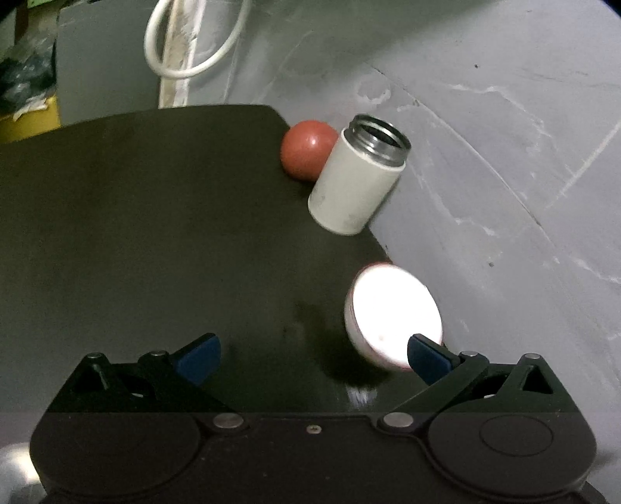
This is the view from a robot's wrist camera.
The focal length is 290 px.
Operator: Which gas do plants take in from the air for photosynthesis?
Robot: Carbon dioxide
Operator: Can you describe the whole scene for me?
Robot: A black gripper with two blue-tipped fingers reaches over a dark table. Near a grey, veined wall are a reddish round object, an open off-white flask with a metallic neck, and a round item with a bright white top. A white looped cable hangs in the background, with some clutter off to the left.
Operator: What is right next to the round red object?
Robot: A pale flask with a metal rim
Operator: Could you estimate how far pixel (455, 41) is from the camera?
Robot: approximately 6.6 inches
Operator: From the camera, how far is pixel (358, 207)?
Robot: approximately 10.4 inches
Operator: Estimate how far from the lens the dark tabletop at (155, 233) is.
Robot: approximately 8.5 inches
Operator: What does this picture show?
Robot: A robot gripper is over a dark tabletop that holds a few objects beside a grey marbled wall.
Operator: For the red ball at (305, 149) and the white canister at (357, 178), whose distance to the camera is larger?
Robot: the red ball
